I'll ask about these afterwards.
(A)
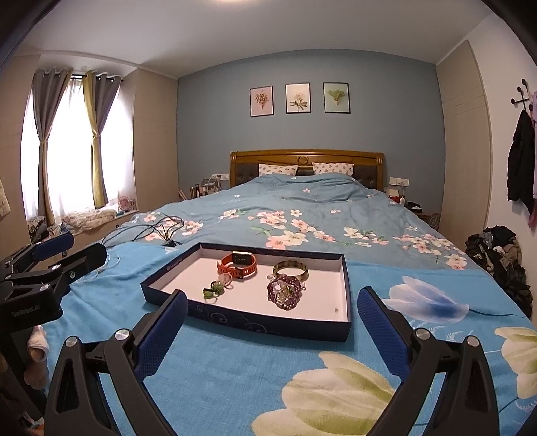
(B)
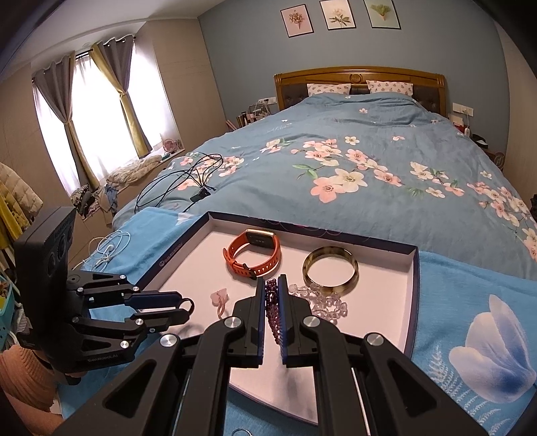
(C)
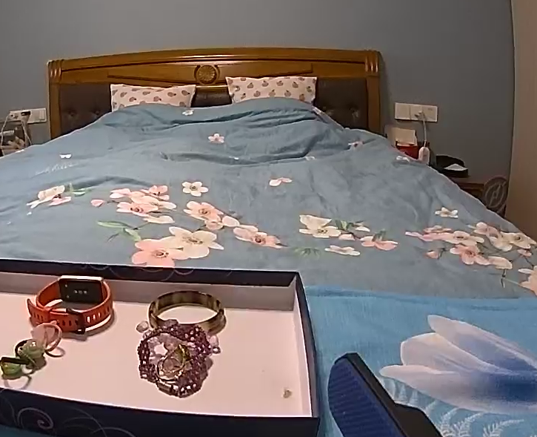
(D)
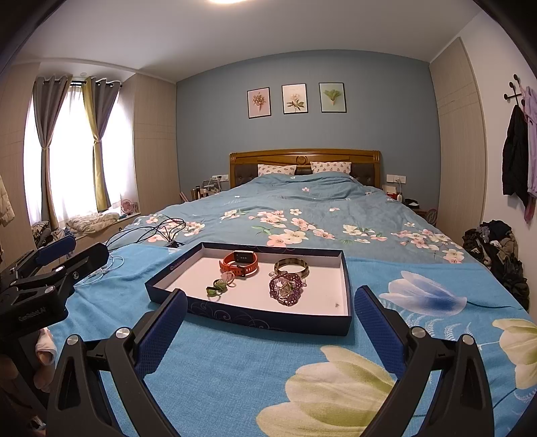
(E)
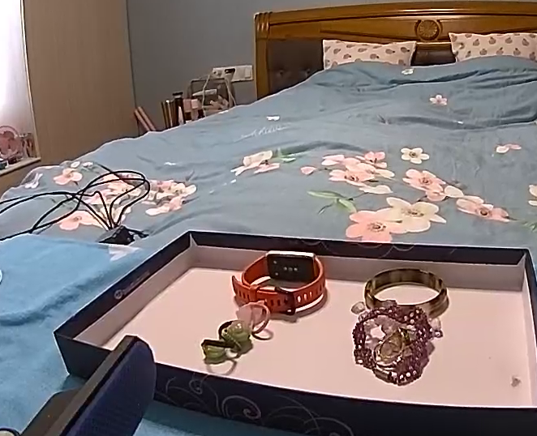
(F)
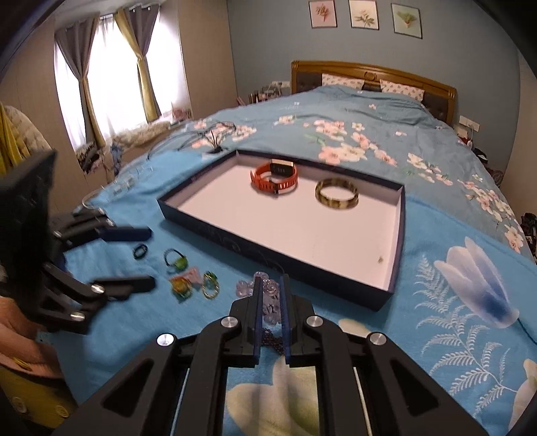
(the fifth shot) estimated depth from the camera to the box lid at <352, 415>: 0.23 m.
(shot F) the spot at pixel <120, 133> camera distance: 1.66 m.
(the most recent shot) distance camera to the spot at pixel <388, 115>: 1.12 m.
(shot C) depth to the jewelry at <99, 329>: 0.34 m.
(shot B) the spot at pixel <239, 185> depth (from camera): 0.55 m.
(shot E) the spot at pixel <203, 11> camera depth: 2.67 m.
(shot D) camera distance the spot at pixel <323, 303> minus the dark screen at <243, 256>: -0.12 m.
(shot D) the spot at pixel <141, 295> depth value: 0.29 m.
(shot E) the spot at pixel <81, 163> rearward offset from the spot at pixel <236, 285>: 0.91 m.
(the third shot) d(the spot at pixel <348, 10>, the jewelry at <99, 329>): 2.31 m.
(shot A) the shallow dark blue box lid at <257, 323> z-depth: 0.22 m.
